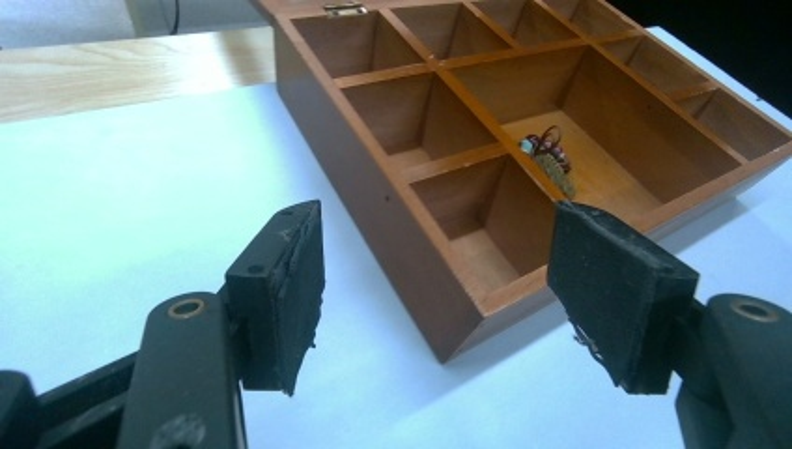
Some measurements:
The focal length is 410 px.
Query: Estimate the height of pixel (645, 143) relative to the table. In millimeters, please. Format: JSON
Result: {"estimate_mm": 25}
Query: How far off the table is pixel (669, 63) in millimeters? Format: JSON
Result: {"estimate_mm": 46}
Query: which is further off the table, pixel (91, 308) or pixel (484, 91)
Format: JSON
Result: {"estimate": "pixel (484, 91)"}
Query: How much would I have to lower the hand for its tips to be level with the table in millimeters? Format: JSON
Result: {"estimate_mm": 83}
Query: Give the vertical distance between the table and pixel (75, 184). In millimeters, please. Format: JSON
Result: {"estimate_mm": 0}
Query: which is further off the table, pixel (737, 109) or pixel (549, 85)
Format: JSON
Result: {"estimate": "pixel (737, 109)"}
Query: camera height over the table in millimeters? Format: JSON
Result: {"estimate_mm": 170}
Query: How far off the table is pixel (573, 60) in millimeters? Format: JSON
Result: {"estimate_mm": 42}
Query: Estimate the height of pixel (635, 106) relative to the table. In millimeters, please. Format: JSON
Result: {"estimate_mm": 39}
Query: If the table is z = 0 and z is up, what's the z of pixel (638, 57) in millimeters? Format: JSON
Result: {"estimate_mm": 38}
